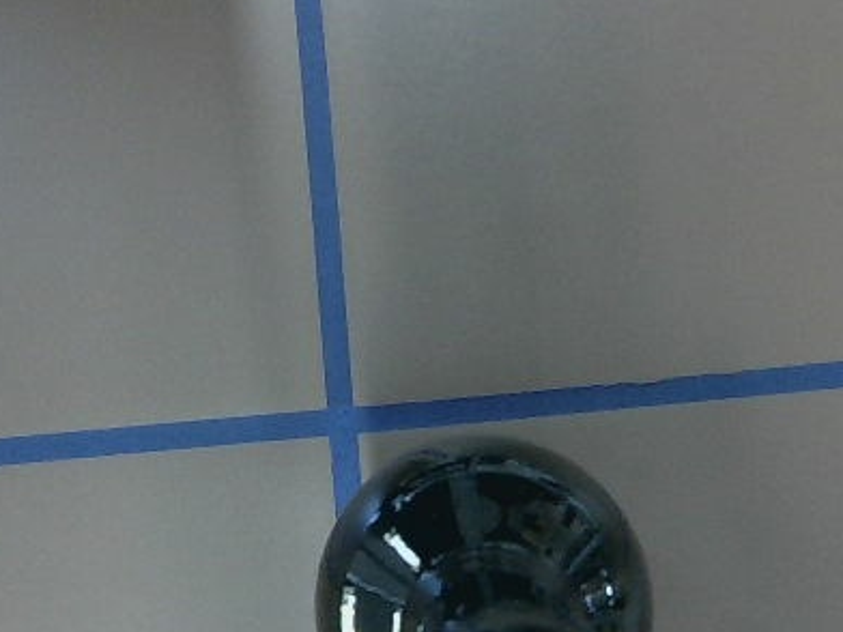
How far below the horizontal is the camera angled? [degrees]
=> 83 degrees.
